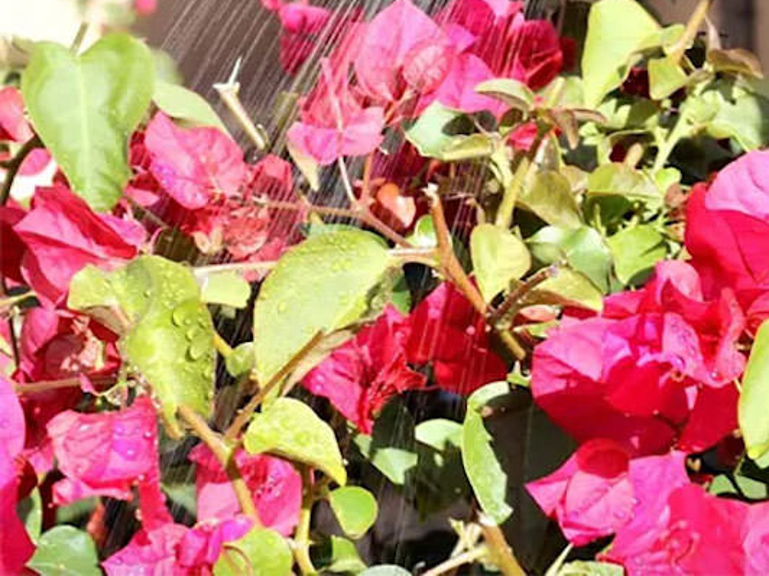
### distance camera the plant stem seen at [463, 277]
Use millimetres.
920 millimetres

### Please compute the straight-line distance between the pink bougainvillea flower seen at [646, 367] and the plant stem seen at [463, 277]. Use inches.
2.8 inches

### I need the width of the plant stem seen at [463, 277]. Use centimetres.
0.5 centimetres

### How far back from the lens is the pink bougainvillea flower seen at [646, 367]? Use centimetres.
87.0 centimetres

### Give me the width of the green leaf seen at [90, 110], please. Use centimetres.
4.5 centimetres

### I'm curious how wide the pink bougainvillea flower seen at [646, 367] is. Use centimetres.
5.6 centimetres

